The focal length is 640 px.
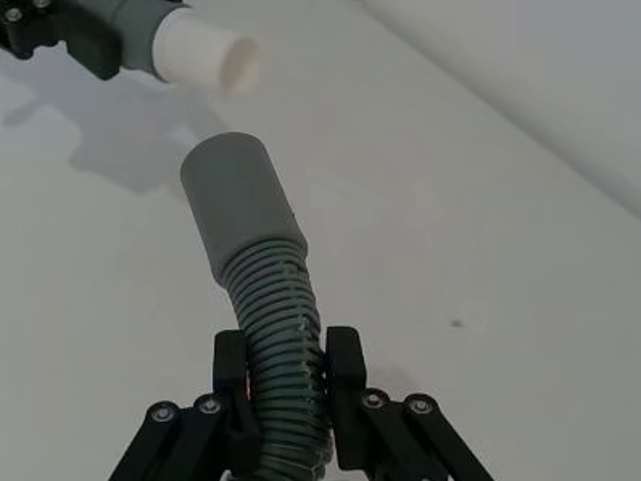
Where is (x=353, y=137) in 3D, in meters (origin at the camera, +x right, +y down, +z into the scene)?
(0.020, -0.064, 0.402)

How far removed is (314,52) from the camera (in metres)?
0.464

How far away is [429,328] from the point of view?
1.017ft

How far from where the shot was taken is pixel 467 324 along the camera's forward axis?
0.313 m

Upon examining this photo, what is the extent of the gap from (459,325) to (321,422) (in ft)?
0.557

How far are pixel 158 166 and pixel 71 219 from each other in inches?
2.44

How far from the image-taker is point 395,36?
1.596ft

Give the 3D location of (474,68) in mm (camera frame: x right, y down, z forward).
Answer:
(104, -117, 453)

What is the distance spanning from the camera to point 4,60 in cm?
43.8

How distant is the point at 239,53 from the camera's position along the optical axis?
21.0cm

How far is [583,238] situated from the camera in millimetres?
357

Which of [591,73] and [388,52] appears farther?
[388,52]

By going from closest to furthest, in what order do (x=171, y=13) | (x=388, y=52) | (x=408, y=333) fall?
(x=171, y=13) < (x=408, y=333) < (x=388, y=52)

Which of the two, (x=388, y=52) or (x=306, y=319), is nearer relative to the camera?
(x=306, y=319)

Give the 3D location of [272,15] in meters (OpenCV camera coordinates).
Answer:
(-0.037, -0.172, 0.494)

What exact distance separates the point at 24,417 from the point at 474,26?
1.198 feet

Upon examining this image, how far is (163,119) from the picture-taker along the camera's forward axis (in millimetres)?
404

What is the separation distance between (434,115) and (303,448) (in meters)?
0.311

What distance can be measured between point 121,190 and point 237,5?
0.711 ft

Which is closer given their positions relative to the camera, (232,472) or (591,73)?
(232,472)

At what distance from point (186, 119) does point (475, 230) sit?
19.2cm

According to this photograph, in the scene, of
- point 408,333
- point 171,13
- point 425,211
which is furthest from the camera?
point 425,211

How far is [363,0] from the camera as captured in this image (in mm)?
513
